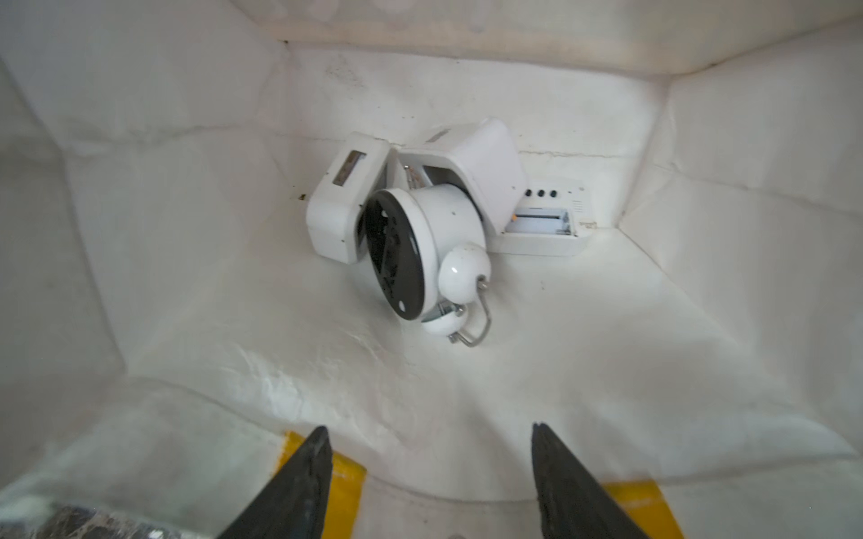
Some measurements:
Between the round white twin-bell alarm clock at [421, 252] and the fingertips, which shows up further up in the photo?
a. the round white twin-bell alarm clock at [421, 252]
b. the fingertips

a. the round white twin-bell alarm clock at [421, 252]

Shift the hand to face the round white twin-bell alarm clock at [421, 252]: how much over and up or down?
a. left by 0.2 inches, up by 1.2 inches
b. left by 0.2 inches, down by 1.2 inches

a. left by 0.2 inches, up by 1.2 inches

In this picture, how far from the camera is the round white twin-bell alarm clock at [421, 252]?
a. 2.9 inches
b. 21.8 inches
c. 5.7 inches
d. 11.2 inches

c. 5.7 inches

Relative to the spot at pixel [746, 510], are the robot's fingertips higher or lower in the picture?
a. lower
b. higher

b. higher

